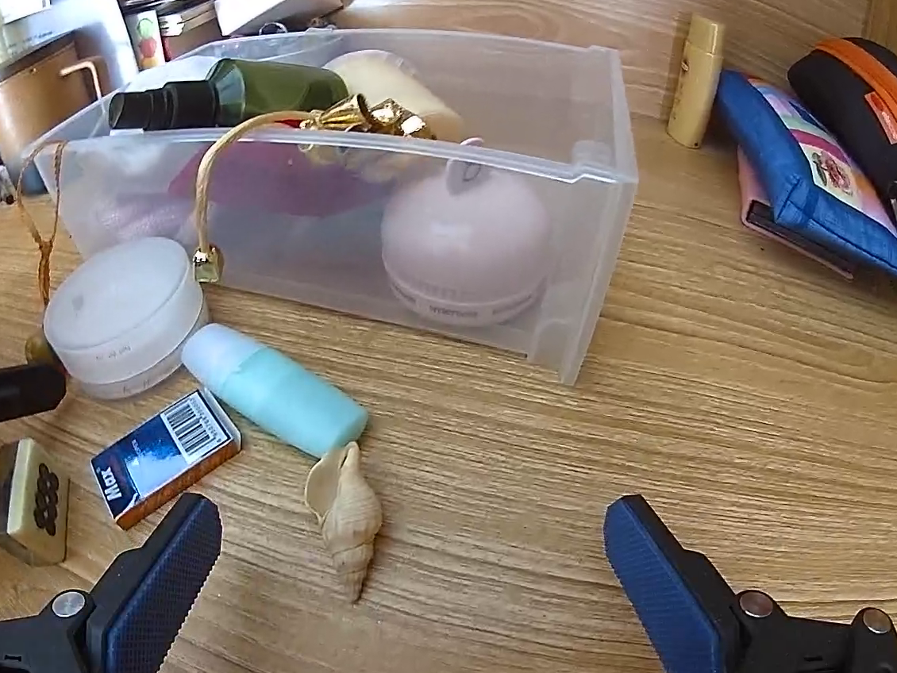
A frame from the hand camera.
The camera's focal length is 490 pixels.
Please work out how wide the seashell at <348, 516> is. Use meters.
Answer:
I'd estimate 0.017 meters.
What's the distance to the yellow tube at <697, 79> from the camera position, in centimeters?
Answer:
Maybe 25.3 centimeters.
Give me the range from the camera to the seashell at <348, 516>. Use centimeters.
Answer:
It's about 11.8 centimeters away.
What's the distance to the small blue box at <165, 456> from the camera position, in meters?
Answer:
I'd say 0.138 meters.
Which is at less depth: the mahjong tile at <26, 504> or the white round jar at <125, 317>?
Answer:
The mahjong tile.
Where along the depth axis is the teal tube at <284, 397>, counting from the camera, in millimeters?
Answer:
I'd estimate 144 millimeters.
